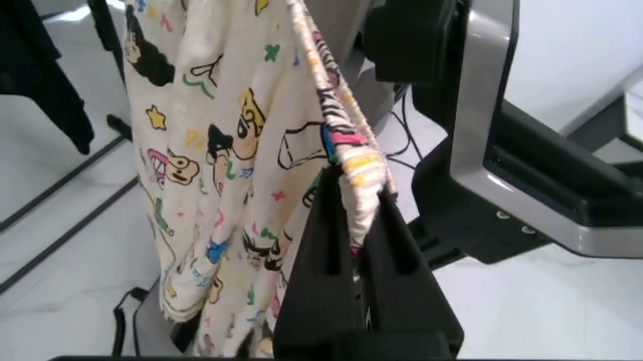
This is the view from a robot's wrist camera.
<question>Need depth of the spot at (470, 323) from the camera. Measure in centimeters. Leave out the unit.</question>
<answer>117.1</answer>
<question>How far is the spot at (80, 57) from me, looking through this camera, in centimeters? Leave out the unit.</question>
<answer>133.6</answer>
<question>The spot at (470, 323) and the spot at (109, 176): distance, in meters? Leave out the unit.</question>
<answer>1.370</answer>
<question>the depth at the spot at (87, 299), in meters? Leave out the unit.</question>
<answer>0.906</answer>
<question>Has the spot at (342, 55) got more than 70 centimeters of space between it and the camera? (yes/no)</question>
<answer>Yes.</answer>
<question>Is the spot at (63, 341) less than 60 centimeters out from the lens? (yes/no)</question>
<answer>No.</answer>
